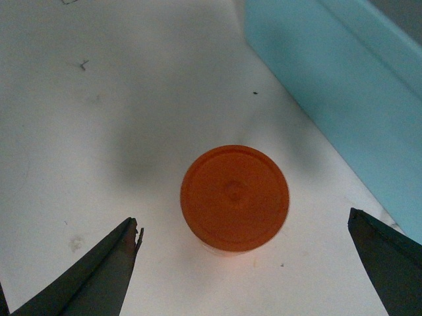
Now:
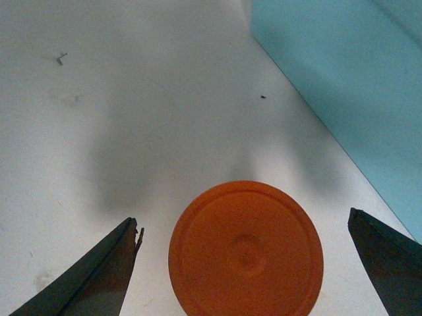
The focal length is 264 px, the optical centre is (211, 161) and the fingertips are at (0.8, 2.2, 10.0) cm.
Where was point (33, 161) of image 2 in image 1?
[63, 149]
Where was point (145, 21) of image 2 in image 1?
[152, 32]
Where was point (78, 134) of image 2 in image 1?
[100, 126]
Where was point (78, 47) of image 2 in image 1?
[97, 54]
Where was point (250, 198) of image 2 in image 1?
[239, 157]
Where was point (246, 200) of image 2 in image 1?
[236, 158]
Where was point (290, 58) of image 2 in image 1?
[284, 54]
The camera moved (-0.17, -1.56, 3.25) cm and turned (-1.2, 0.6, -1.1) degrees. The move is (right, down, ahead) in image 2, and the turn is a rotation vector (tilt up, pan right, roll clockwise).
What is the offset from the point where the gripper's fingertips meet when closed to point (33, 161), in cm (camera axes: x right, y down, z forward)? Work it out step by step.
Match in image 1: (63, 149)
Lens distortion: small
Corrected for the turn = (63, 149) rotated by (1.2, -0.6, 1.1) degrees = (59, 140)
Parallax in x = 59 - 33 = 26 px
Pixels from centre = 59 - 211 = -152 px
Depth = (focal length · move right - pixels from centre · move ahead) / parallax = (264 · (-0.17) - (-152) · 3.25) / 26 = (-44.88 - (-494)) / 26 = 449.12 / 26 = 17.3 cm
Right of the camera = (x - centre x) · depth / focal length = (33 - 211) · 17.3 / 264 = -11.7 cm
Down from the camera = (y - centre y) · depth / focal length = (161 - 161) · 17.3 / 264 = 0.0 cm
Offset = (right, down, depth) - fingertips = (-11.7, 0.0, 17.3) - (0.8, 2.2, 10.0) = (-12.5, -2.2, 7.3) cm
Between the fingers? no
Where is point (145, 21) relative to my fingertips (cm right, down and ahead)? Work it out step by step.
Match in image 1: (152, 32)
Lens distortion: small
Corrected for the turn = (152, 32) rotated by (1.2, -0.6, 1.1) degrees = (151, 24)
Parallax in x = 151 - 145 = 6 px, too small to triangulate
Depth ≈ 21.2 cm
Right of the camera ≈ -5.4 cm
Down from the camera ≈ -11.4 cm
Offset = (right, down, depth) - fingertips = (-5.4, -11.4, 21.2) - (0.8, 2.2, 10.0) = (-6.2, -13.6, 11.2) cm
Between the fingers? no
